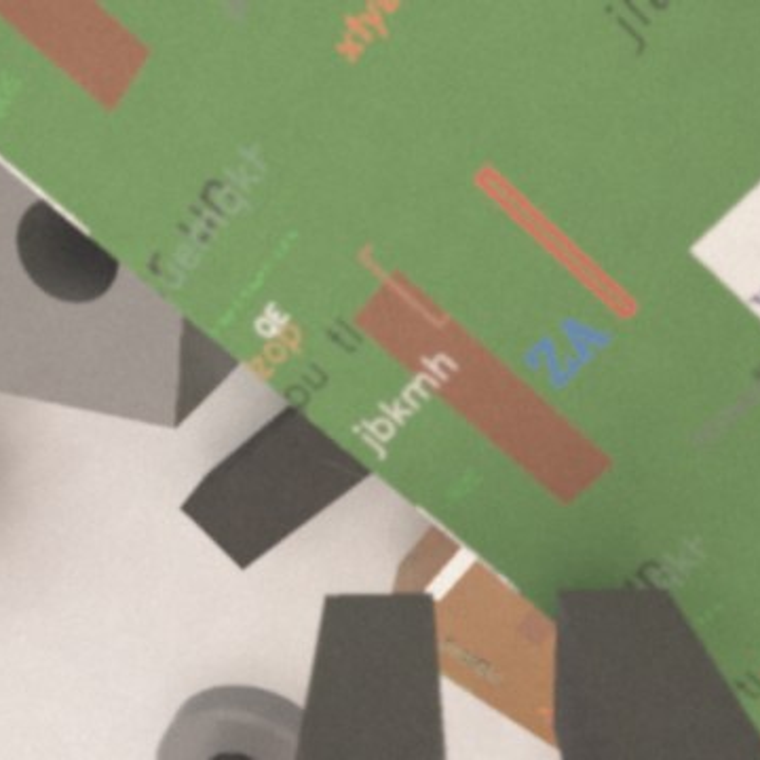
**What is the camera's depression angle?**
Approximately 68°

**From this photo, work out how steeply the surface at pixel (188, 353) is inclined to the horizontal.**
Approximately 88°

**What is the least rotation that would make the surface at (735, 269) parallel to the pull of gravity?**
Approximately 90°

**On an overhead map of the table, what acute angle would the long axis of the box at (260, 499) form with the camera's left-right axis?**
Approximately 42°

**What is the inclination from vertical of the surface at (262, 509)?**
Approximately 90°

